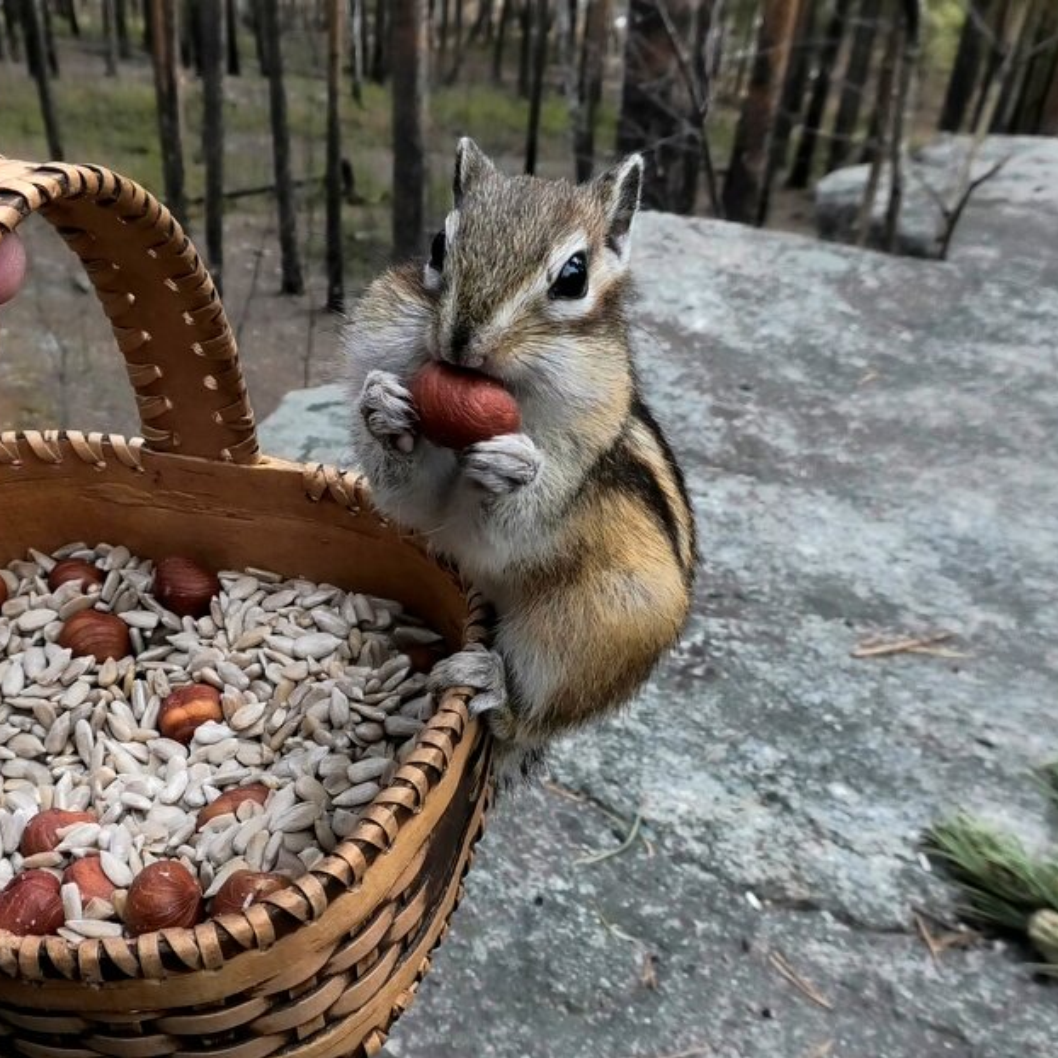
**Question:** Between the chipmunk near column 553, row 477 and the basket rim near column 150, row 946, how far is it? No need to be exact.
**Answer:** 125 mm

**Question:** quick q: the surface at column 75, row 747 under 200 mm from the cam?
**Answer:** no

**Question:** Given the surface at column 633, row 929 and the basket rim, return the one closer to the camera.
**Answer:** the basket rim

**Question:** need distance the surface at column 342, row 517 to the surface at column 1057, row 703
No need to be exact.
**Answer:** 222 mm

**Question:** Seen from the camera, which is farther off, the surface at column 1057, row 703 or the chipmunk?
**Answer:** the surface at column 1057, row 703

**Question:** From the camera, how far is the surface at column 342, row 517? No need to be exact.
**Answer:** 337 mm

**Question:** Can you estimate how far the surface at column 633, row 929 is from the surface at column 75, row 747? No need to be exact.
**Answer:** 139 mm

